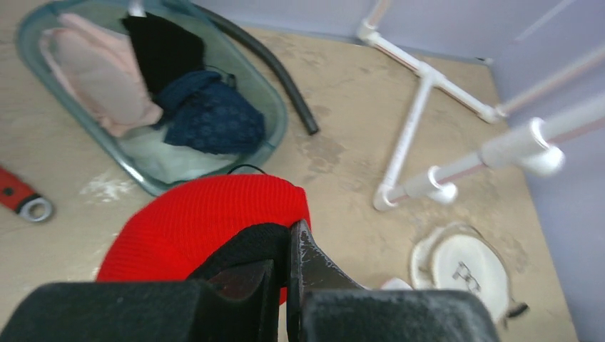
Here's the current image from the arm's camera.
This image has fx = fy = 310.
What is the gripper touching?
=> It seems to be holding or touching a bright red, ribbed piece of fabric.
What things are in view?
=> Basket with cloth items, red fabric, white pipe frame, dark tube, round white object, red object with a ring, gripper
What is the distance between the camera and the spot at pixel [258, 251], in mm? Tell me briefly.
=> Estimated at 100 millimetres.
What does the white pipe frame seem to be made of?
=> It seems to be made of plastic pipe.
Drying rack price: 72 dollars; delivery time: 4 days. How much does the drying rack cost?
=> The drying rack costs 72 dollars.
